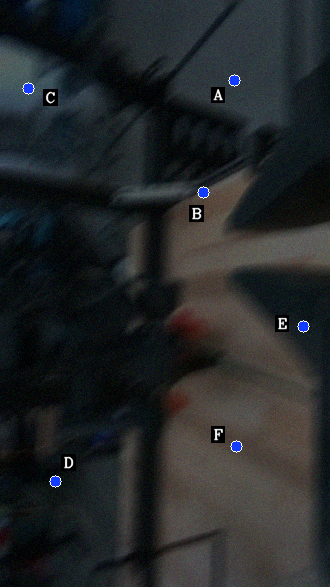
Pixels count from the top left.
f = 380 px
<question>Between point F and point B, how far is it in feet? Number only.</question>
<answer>1.3</answer>
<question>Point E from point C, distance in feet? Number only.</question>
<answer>14.4</answer>
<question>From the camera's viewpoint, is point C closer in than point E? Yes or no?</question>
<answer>No</answer>
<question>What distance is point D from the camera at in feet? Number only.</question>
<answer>14.4</answer>
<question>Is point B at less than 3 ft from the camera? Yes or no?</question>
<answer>Yes</answer>
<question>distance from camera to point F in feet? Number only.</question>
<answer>1.7</answer>
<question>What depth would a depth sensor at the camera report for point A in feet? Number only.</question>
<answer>6.8</answer>
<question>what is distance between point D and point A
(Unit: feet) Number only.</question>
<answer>14.4</answer>
